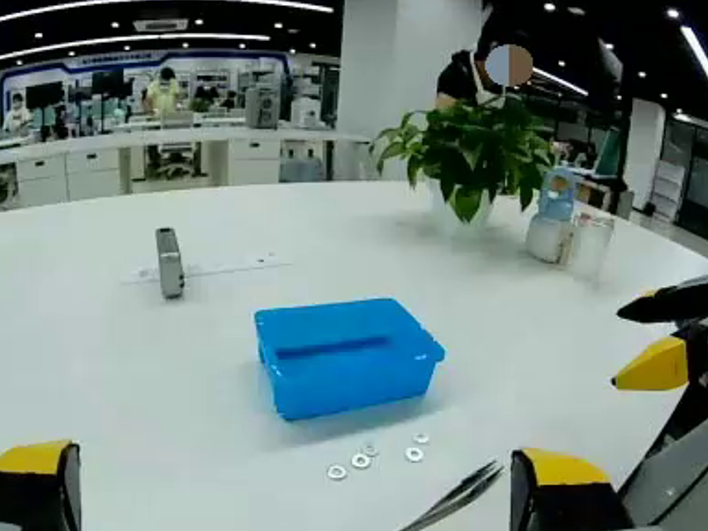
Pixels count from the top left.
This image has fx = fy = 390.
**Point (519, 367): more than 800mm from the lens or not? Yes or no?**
no

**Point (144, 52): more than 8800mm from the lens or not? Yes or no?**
no

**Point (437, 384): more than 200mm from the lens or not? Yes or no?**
yes

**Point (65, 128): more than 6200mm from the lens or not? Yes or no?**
no

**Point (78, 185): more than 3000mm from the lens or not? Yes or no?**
no

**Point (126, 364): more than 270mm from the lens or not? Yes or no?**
yes

